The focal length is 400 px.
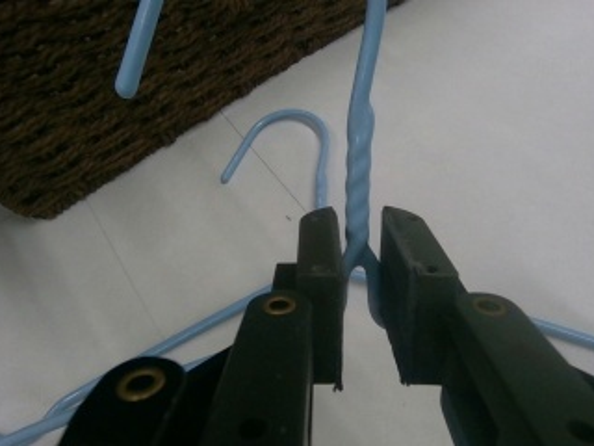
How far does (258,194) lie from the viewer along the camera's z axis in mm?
218

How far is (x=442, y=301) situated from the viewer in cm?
7.4

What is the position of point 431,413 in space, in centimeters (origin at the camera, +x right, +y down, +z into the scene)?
(5.6, 7.9, 16.3)

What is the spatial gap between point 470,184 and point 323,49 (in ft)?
0.42

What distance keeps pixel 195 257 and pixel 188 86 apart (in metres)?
0.09

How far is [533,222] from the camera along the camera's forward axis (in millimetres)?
191

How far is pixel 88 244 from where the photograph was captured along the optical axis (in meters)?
0.22

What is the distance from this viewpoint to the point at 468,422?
0.209 feet

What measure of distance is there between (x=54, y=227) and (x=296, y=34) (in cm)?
17.4

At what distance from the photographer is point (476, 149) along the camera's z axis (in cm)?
21.2

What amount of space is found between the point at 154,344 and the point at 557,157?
0.22 m

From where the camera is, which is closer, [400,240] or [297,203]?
[400,240]

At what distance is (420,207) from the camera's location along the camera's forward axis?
202 millimetres

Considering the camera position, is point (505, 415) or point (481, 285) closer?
point (505, 415)

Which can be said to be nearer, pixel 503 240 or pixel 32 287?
pixel 503 240

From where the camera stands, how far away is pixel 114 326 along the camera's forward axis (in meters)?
0.20

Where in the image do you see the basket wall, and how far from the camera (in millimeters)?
(69, 91), 185 millimeters

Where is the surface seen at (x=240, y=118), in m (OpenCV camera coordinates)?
(-0.033, -0.062, 0.242)
